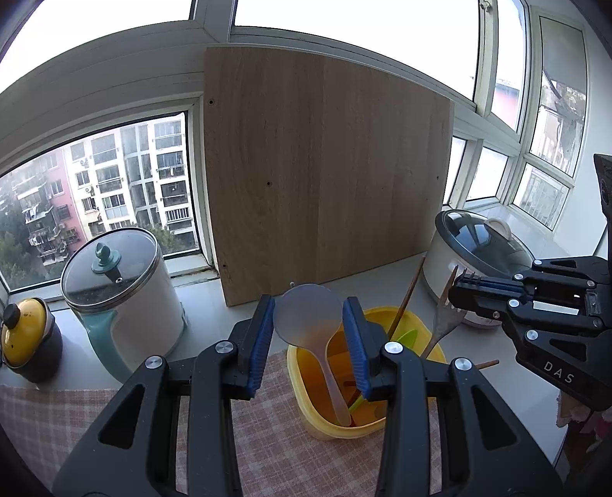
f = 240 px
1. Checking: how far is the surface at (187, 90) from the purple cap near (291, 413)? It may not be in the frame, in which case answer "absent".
absent
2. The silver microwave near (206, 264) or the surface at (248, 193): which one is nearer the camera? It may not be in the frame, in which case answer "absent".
absent
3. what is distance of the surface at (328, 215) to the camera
In this image, the depth of the surface at (328, 215) is roughly 0.401 m.
